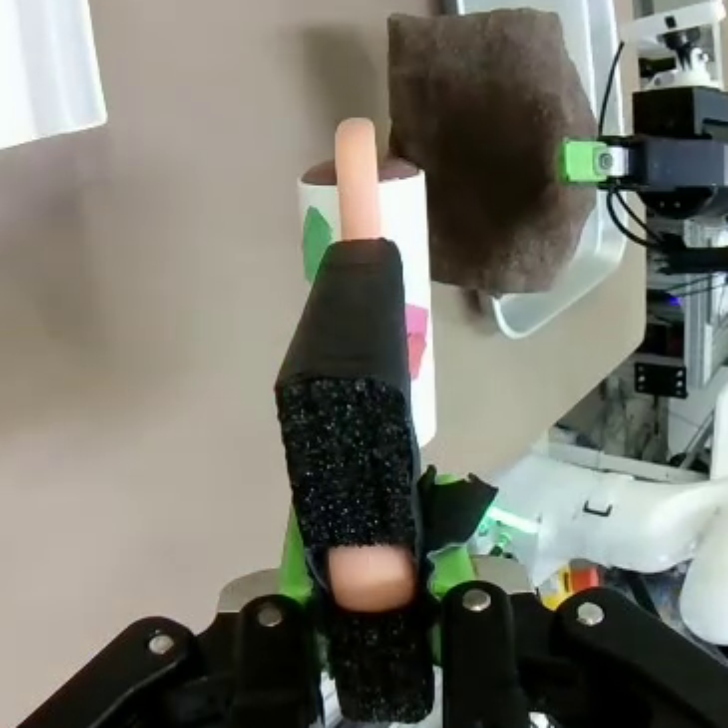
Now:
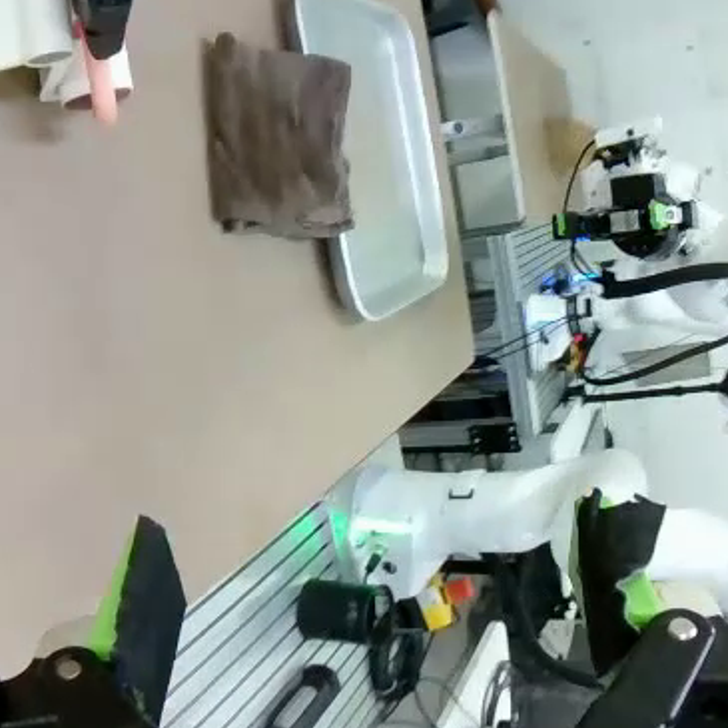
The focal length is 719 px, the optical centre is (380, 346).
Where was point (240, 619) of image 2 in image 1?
hidden
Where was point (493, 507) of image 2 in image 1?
[629, 530]
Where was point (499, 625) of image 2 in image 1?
hidden
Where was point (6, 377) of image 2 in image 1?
[22, 491]
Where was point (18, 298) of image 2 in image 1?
[34, 396]
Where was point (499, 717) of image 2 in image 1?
hidden
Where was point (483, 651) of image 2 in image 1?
hidden
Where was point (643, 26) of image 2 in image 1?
out of view
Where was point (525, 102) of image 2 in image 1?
out of view
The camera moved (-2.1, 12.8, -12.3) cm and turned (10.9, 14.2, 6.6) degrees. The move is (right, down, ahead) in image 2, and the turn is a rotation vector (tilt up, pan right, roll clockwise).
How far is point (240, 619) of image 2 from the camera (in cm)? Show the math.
Match in image 1: hidden, so can't triangulate
Depth ≈ 74.5 cm
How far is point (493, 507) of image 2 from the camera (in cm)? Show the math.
Match in image 1: (629, 530)
Lens distortion: too large to triangulate
Depth ≈ 90.8 cm
